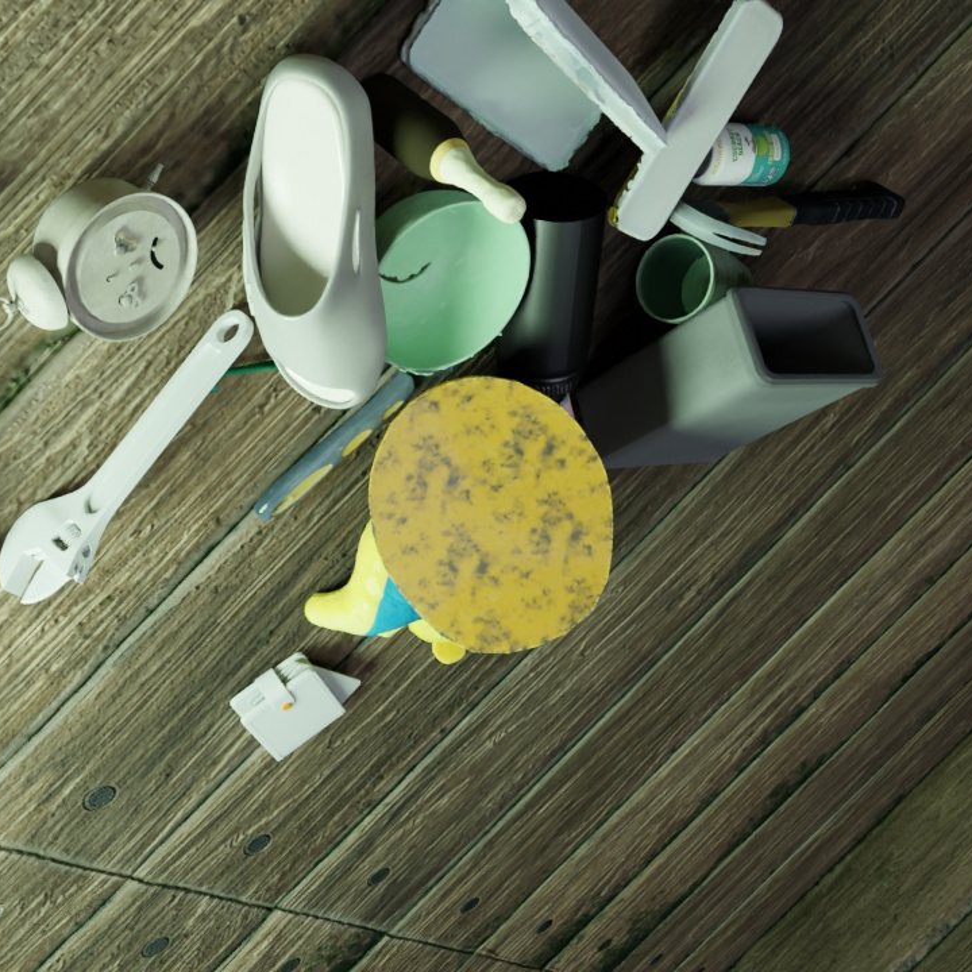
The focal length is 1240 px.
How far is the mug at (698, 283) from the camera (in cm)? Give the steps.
Opposite edges: (644, 311), (737, 256)
Physical span parallel to the image plane ≈ 10.3 cm
Span in pixels = √((737 - 644)² + (311 - 256)²) = 108 px
Distance from the camera = focal length · physical span / span in pixels = 1240 · 10.3 / 108 = 118.3 cm
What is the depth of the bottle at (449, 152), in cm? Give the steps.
Opposite edges: (362, 83), (524, 213)
Physical span parallel to the image plane ≈ 14.4 cm
Span in pixels = √((524 - 362)² + (213 - 83)²) = 208 px
Distance from the camera = focal length · physical span / span in pixels = 1240 · 14.4 / 208 = 85.8 cm
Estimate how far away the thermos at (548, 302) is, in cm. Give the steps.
Opposite edges: (559, 172), (542, 393)
Physical span parallel to the image plane ≈ 19.2 cm
Span in pixels = √((559 - 542)² + (393 - 172)²) = 222 px
Distance from the camera = focal length · physical span / span in pixels = 1240 · 19.2 / 222 = 107.2 cm
